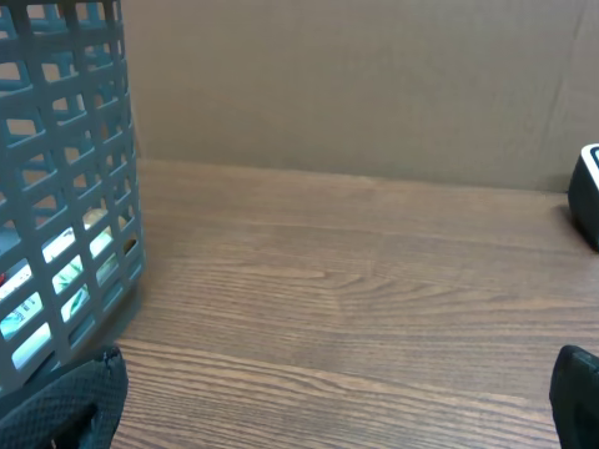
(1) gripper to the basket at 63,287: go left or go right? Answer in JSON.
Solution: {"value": "left"}
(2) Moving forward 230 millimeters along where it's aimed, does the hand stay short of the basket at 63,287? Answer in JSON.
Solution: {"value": false}
